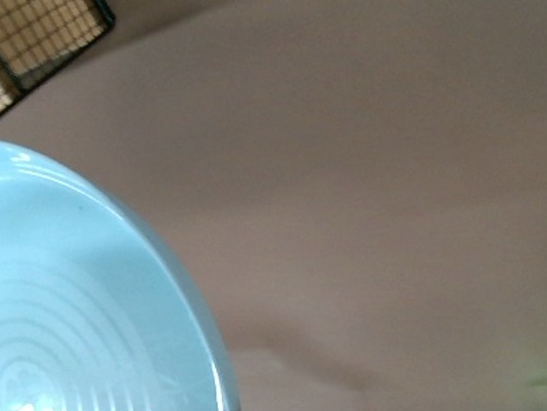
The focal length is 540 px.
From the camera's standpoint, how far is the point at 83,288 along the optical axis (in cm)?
17.7

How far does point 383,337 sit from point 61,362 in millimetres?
524

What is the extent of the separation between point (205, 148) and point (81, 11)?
164mm

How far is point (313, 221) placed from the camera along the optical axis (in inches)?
22.35

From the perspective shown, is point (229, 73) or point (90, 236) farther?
point (229, 73)

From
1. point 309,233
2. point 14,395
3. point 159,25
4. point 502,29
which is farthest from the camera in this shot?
point 309,233

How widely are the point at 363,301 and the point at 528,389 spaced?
0.25m

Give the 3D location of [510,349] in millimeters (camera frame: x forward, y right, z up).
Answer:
(615, 280, -170)

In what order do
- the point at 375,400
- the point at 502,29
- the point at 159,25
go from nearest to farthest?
the point at 502,29 → the point at 159,25 → the point at 375,400

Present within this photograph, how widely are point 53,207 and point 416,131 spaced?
0.37m

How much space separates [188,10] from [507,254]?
0.38 m

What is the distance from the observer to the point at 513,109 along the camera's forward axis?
44.9 centimetres

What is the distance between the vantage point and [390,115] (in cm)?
47.8

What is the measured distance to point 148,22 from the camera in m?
0.48

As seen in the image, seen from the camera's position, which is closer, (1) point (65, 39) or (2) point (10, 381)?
(2) point (10, 381)

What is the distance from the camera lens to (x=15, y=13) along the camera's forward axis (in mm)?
397

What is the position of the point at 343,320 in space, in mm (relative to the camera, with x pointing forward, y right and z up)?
(650, 87, -142)

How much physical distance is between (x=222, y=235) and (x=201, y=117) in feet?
0.48

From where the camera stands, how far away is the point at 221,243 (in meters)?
0.62

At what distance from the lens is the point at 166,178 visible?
1.896 feet

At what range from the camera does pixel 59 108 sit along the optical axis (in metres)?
0.55

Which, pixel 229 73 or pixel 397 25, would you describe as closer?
pixel 397 25

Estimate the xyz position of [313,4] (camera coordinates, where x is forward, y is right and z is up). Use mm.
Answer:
(437, 32, 159)
